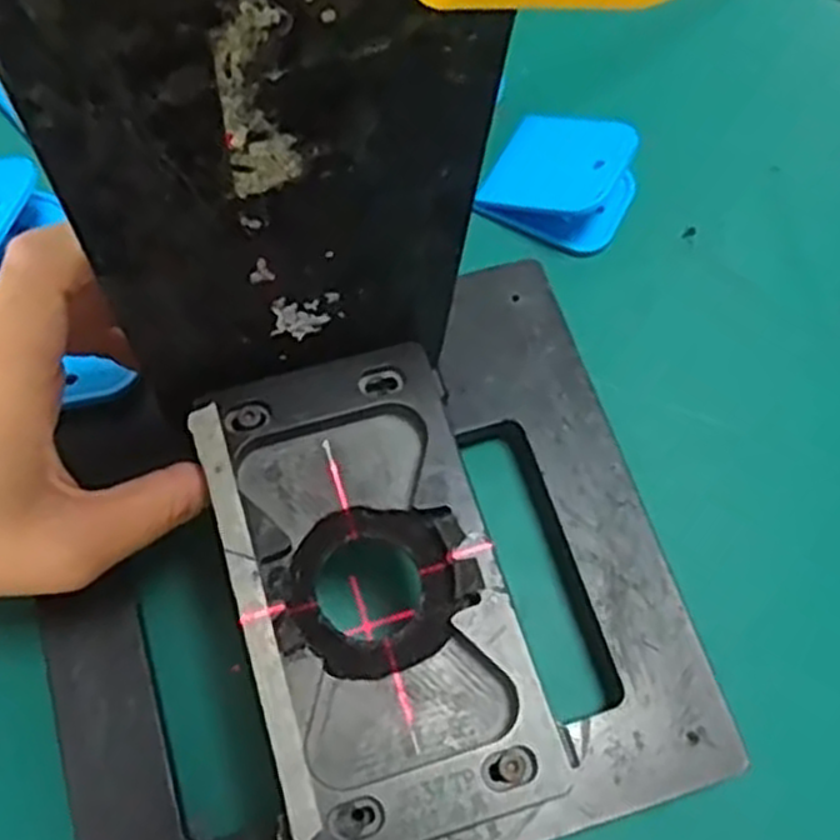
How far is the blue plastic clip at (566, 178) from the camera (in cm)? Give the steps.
Opposite edges: (504, 147), (631, 204)
Physical span: about 5.5 cm
Span in pixels = sqrt((631 - 504)^2 + (204 - 147)^2) = 139 px
Focal length: about 900 px
Depth = focal length * physical span / span in pixels = 900 * 5.5 / 139 = 35.6 cm
